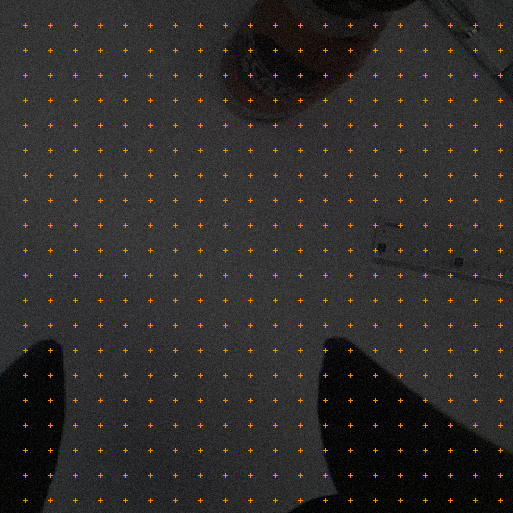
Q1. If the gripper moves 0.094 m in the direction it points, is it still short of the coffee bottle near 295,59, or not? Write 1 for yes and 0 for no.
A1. 1

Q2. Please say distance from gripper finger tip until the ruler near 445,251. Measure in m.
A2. 0.268 m

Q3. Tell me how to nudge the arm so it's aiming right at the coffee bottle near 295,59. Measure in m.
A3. 0.045 m to the right, 0.063 m up

